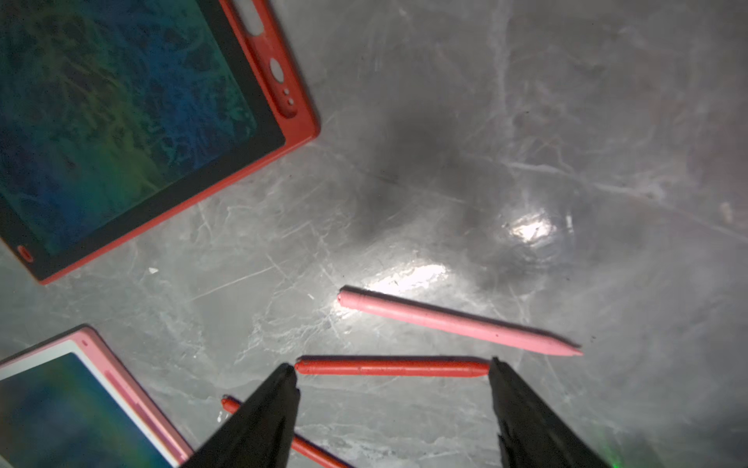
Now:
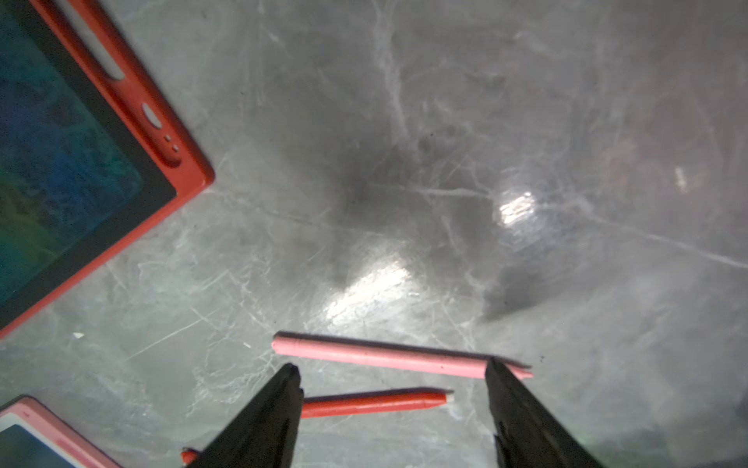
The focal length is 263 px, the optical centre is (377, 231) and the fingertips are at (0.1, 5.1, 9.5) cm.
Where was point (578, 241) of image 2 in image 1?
[645, 226]
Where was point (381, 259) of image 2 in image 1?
[457, 225]
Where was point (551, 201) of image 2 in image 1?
[626, 185]
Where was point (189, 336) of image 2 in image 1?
[257, 282]
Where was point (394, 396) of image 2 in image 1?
[441, 362]
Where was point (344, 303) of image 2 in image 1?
[413, 264]
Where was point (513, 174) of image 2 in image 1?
[596, 156]
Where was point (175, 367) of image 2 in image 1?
[236, 312]
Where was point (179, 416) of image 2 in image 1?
[227, 362]
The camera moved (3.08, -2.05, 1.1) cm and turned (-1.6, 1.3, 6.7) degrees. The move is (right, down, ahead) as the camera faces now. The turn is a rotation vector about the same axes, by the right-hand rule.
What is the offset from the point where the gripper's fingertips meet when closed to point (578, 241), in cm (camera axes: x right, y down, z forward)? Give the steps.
Match in image 1: (645, 226)
Lens distortion: small
Without the rotation = (645, 226) rotated by (1.6, -1.3, -6.7) degrees = (631, 189)
Parallax in x = 631 - 578 = 53 px
Pixels from centre = 631 - 377 = 254 px
Depth = (focal length * move right - pixels from centre * move ahead) / parallax = (263 * 3.08 - 254 * 1.1) / 53 = (810.04 - 279.4) / 53 = 530.64 / 53 = 10.0 cm
Right of the camera = (x - centre x) * depth / focal length = (578 - 377) * 10.0 / 263 = 7.6 cm
Down from the camera = (y - centre y) * depth / focal length = (241 - 231) * 10.0 / 263 = 0.4 cm
Offset = (right, down, depth) - fingertips = (7.6, 0.4, 10.0) - (0.1, 5.1, 9.5) = (7.5, -4.7, 0.5) cm
Would closing now pinch that exact spot? no
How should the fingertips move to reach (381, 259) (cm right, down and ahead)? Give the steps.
Match in image 1: (457, 225)
Lens distortion: small
Without the rotation = (457, 225) rotated by (1.6, -1.3, -6.7) degrees = (449, 209)
Parallax in x = 449 - 381 = 68 px
Pixels from centre = 449 - 377 = 72 px
Depth = (focal length * move right - pixels from centre * move ahead) / parallax = (263 * 3.08 - 72 * 1.1) / 68 = (810.04 - 79.2) / 68 = 730.84 / 68 = 10.7 cm
Right of the camera = (x - centre x) * depth / focal length = (381 - 377) * 10.7 / 263 = 0.2 cm
Down from the camera = (y - centre y) * depth / focal length = (259 - 231) * 10.7 / 263 = 1.1 cm
Offset = (right, down, depth) - fingertips = (0.2, 1.1, 10.7) - (0.1, 5.1, 9.5) = (0.1, -4.0, 1.2) cm
Would closing now pinch that exact spot? no
